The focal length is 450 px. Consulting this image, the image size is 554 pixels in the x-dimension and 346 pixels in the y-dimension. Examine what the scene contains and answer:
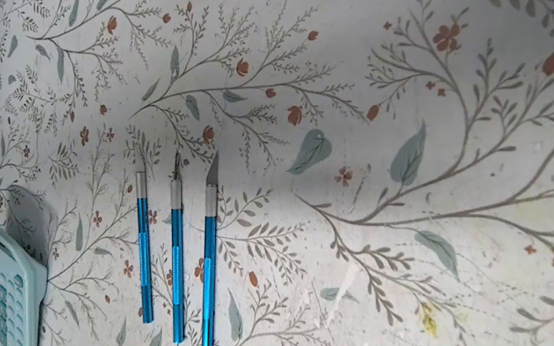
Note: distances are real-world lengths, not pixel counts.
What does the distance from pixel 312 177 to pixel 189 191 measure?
11.0cm

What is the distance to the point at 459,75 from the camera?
22.7 cm

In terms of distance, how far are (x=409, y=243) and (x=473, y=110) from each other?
2.76 inches

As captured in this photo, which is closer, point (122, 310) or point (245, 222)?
point (245, 222)

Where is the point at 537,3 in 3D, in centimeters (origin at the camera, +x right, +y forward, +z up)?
(11.6, 20.8, 7.1)

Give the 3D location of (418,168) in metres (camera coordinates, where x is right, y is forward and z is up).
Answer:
(0.071, 0.240, 0.003)

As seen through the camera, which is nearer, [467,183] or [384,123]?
[467,183]

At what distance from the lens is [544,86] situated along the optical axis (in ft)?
0.676

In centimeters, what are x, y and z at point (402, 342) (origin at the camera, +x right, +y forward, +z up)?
(6.4, 24.5, -8.2)

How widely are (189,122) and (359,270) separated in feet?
0.546

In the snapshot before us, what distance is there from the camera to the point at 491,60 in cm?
21.9

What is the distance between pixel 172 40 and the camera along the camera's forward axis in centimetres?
35.8

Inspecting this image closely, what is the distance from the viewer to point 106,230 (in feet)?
1.346

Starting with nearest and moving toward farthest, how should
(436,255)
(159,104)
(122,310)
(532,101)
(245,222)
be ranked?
(532,101) → (436,255) → (245,222) → (159,104) → (122,310)

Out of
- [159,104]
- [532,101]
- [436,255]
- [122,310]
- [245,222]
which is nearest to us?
[532,101]

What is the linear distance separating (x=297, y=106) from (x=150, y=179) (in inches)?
6.03

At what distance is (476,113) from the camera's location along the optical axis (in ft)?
0.732

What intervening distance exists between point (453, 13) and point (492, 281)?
0.122m

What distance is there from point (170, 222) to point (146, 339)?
0.094m

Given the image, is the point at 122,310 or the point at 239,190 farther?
the point at 122,310

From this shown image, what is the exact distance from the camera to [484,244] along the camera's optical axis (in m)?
0.221

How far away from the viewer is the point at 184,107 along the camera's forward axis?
0.348m

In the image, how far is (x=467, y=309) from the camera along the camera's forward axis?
226mm
